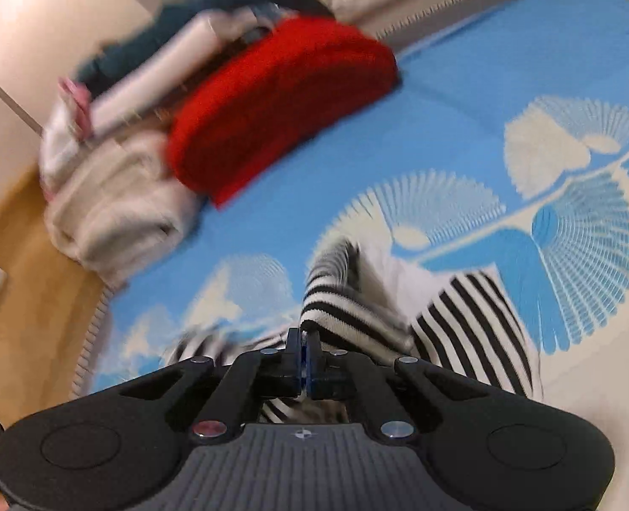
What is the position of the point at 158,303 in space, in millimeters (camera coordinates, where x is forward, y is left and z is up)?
(708, 382, -116)

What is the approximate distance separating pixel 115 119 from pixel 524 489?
97.4cm

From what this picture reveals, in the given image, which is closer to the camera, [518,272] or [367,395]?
[367,395]

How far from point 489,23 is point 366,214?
67.1 cm

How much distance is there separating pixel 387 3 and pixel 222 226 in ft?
3.050

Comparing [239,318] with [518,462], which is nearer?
[518,462]

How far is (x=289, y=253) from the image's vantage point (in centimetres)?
50.9

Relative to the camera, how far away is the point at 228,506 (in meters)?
0.036

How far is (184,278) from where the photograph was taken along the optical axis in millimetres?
695

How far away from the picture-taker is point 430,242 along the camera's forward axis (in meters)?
0.358

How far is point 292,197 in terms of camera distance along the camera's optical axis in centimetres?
61.0

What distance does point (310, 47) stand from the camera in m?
0.536

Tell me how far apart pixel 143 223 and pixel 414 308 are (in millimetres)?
743

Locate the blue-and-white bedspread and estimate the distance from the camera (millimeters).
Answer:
(455, 118), 453 millimeters

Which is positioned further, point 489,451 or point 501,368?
point 501,368

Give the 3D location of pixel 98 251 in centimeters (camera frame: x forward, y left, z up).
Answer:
(86.3, 70.2, 1.9)

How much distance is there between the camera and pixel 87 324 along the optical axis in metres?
0.912

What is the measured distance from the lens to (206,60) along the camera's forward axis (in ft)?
2.042

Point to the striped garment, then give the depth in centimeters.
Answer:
(468, 317), 25.6 centimeters
